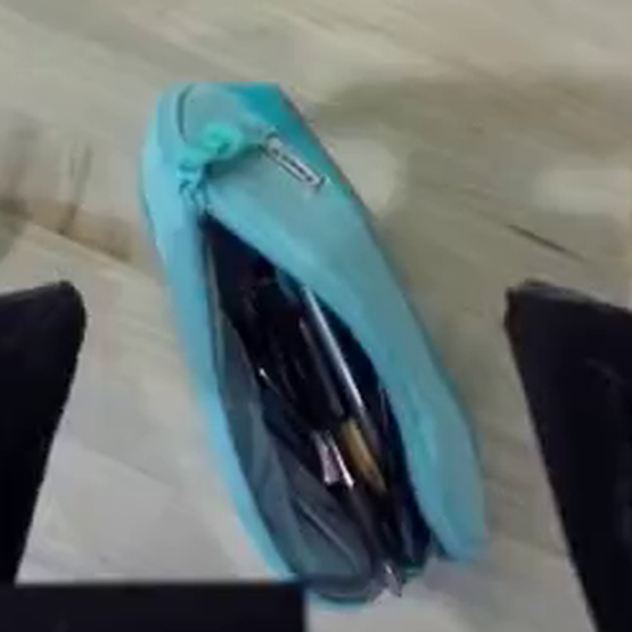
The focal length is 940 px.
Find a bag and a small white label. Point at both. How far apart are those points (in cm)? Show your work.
Bag: at (321, 382), depth ≈ 41.6 cm
Small white label: at (282, 154), depth ≈ 40.3 cm
Difference in the image plane ≈ 10.2 cm
Depth difference = 41.6 - 40.3 = 1.3 cm
Straight-line distance = √(difference in the image plane² + depth difference²) = √(10.2² + 1.3²) = 10.3 cm
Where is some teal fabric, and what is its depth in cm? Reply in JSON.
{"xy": [213, 177], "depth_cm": 35.8}
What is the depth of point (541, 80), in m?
0.434
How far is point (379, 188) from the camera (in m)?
0.443
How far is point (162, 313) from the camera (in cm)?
45.5
